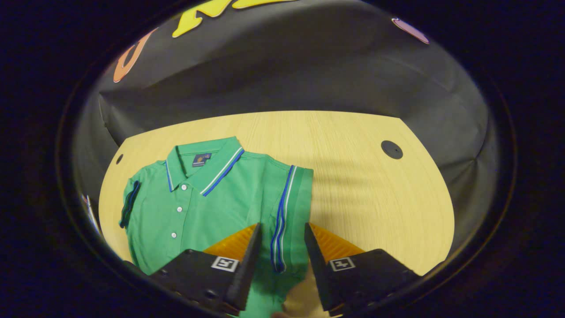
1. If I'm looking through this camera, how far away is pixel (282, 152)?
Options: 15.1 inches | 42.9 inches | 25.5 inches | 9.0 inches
9.0 inches
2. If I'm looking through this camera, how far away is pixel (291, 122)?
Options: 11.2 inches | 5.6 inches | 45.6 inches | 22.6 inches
11.2 inches
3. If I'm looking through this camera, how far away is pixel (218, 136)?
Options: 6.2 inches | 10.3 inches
10.3 inches
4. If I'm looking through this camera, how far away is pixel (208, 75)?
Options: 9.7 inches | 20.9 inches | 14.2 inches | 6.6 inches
9.7 inches
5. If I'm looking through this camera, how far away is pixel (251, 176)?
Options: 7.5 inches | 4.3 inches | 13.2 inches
7.5 inches
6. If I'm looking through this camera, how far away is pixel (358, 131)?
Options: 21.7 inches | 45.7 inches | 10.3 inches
10.3 inches
